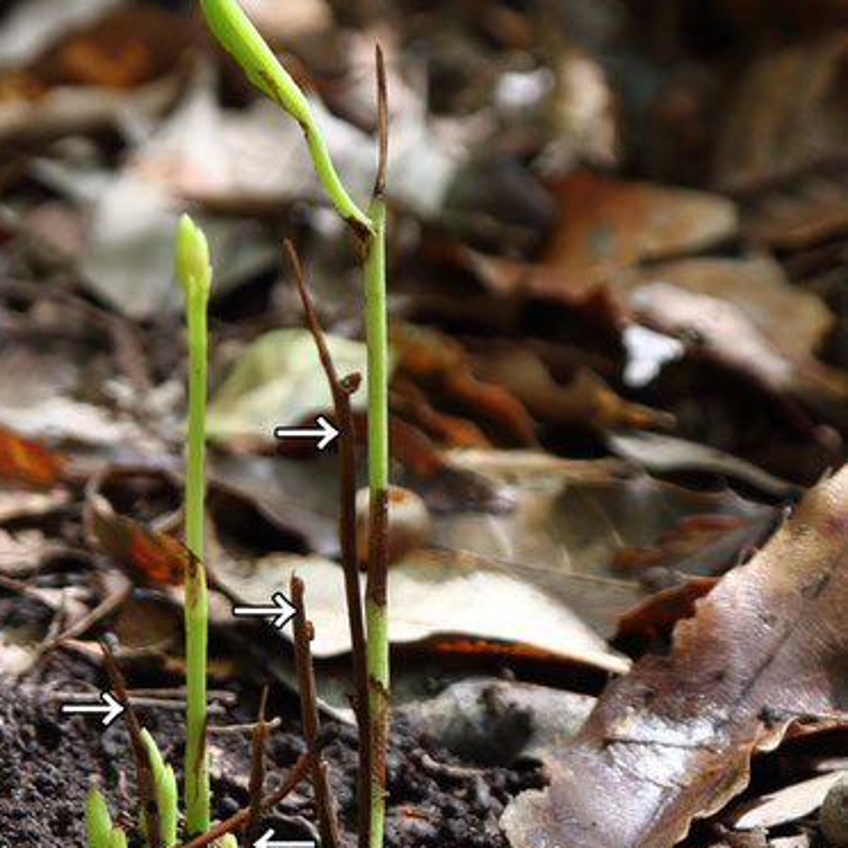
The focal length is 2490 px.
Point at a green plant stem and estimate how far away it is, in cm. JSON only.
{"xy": [379, 559], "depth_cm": 41.3}
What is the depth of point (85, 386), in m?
0.641
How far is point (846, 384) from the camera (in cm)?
62.0
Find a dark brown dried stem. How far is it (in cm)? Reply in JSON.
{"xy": [347, 555], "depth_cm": 40.3}
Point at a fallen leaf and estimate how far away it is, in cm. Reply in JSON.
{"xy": [425, 605], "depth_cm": 52.4}
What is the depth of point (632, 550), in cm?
53.9
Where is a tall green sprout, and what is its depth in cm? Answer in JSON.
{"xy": [377, 320], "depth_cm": 40.0}
